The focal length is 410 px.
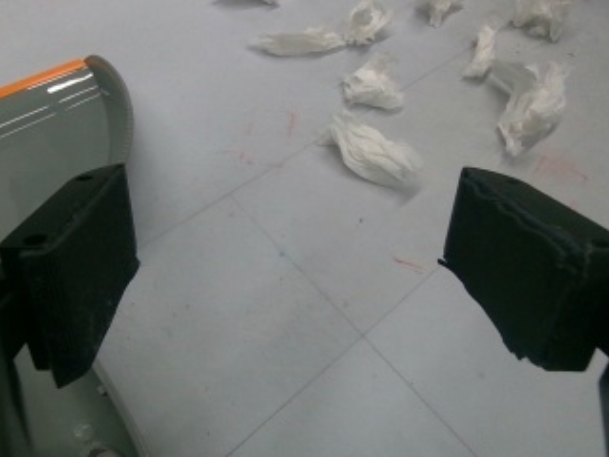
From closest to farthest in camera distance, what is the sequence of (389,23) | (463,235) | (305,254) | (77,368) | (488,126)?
1. (77,368)
2. (463,235)
3. (305,254)
4. (488,126)
5. (389,23)

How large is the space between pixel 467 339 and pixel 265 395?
0.283 feet

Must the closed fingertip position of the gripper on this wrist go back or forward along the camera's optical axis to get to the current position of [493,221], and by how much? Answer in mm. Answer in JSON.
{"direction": "back", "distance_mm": 19}

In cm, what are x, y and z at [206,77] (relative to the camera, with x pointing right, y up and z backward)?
(-6.1, 9.4, -25.2)

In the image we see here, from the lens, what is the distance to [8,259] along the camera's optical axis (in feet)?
0.215

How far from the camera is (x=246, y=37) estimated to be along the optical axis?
0.914 ft

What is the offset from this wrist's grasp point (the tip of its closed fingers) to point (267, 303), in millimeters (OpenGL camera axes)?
(-11, -37, -68)

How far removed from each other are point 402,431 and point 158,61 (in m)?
0.245

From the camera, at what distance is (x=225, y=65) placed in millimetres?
260

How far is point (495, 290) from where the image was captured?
0.090 m

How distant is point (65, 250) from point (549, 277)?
0.281ft

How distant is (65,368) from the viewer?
0.072m

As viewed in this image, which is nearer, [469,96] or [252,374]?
[252,374]

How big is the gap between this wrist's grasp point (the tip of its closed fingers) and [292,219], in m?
0.093

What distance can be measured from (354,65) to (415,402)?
0.204m

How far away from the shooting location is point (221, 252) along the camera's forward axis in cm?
18.7

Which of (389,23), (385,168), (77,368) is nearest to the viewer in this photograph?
(77,368)

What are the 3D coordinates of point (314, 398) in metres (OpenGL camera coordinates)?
(0.004, -0.065, -0.157)

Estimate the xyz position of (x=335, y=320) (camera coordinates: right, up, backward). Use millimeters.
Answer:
(13, -39, -175)

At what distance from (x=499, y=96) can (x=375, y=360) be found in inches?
7.54

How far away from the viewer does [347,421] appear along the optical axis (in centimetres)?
15.4

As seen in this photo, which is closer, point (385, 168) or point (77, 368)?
point (77, 368)

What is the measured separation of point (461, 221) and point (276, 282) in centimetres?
10.0

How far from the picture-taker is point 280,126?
235 millimetres

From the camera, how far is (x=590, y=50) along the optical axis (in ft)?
0.997

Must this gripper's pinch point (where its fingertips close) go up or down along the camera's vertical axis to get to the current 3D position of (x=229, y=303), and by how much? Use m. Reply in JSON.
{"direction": "down", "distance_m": 0.037}

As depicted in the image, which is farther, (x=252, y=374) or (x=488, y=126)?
(x=488, y=126)
